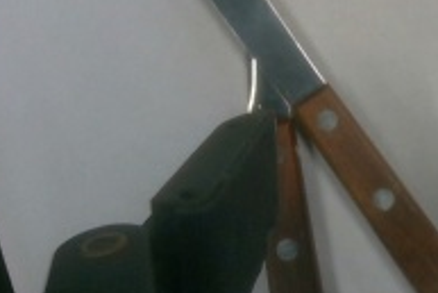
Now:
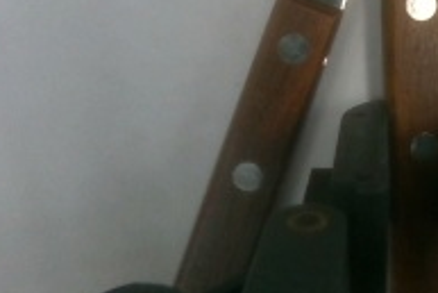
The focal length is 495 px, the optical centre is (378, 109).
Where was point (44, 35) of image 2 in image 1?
[91, 178]
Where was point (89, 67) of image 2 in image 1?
[124, 192]
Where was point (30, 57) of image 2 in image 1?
[84, 195]
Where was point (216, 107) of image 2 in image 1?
hidden
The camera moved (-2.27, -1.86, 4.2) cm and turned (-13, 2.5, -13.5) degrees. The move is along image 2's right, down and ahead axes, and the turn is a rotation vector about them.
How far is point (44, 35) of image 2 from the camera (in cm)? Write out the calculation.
In image 1: (91, 178)
Lens distortion: small
With the camera's turn undone = (91, 178) rotated by (13, -2.5, 13.5) degrees = (63, -8)
Disparity in y = -8 - 35 = -43 px
Pixels from centre = -8 - 109 = -117 px
Depth = (focal length * move down - pixels from centre * move ahead) / disparity = (495 * (-1.86) - (-117) * 4.2) / (-43) = (-920.7 - (-491.4)) / (-43) = -429.3 / (-43) = 10.0 cm
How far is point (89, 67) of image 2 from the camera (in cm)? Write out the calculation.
In image 1: (124, 192)
Lens distortion: small
With the camera's turn undone = (124, 192) rotated by (13, -2.5, 13.5) degrees = (96, 15)
Disparity in y = 15 - 67 = -52 px
Pixels from centre = 15 - 109 = -94 px
Depth = (focal length * move down - pixels from centre * move ahead) / disparity = (495 * (-1.86) - (-94) * 4.2) / (-52) = (-920.7 - (-394.8)) / (-52) = -525.9 / (-52) = 10.1 cm
